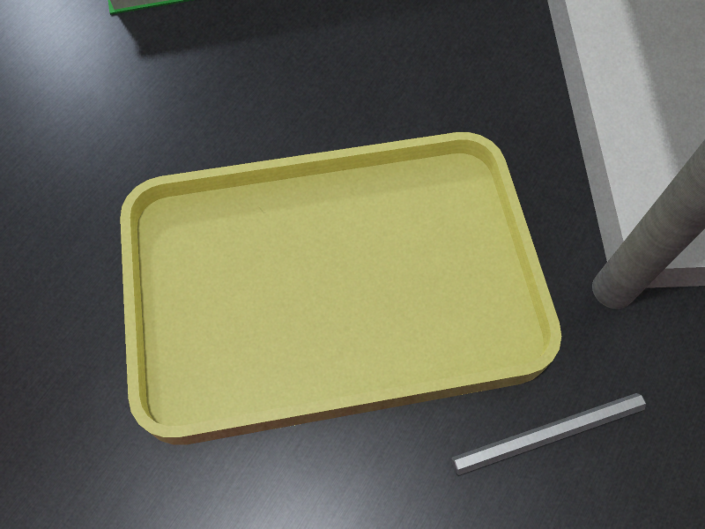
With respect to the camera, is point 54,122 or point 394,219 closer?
point 394,219

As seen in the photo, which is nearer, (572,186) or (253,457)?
(253,457)

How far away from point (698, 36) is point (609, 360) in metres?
0.138

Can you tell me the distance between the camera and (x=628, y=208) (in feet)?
0.773

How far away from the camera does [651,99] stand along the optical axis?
256 mm

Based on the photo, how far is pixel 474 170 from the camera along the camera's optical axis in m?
0.257

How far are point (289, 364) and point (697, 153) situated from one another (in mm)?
134

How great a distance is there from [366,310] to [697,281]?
0.116m

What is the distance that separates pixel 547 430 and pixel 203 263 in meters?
0.128

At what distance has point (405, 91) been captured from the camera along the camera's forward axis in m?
0.277

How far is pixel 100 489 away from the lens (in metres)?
0.210

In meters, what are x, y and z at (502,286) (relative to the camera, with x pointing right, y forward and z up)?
(0.052, 0.237, -0.008)

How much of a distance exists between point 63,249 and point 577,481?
0.191m

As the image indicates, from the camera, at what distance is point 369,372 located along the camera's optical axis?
22.4 cm

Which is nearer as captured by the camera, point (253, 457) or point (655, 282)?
point (253, 457)

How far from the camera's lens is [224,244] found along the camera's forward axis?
0.798ft

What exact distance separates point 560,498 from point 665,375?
5.6 centimetres

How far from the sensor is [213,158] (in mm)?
262

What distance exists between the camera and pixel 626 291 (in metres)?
0.224

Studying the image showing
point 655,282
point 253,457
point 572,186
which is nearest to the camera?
point 253,457

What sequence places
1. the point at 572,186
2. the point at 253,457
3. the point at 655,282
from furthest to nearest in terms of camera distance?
1. the point at 572,186
2. the point at 655,282
3. the point at 253,457

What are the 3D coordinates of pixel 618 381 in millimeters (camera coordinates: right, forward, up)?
(88, 226, -39)

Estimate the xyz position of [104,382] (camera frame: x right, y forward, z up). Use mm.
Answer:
(-81, 225, -39)
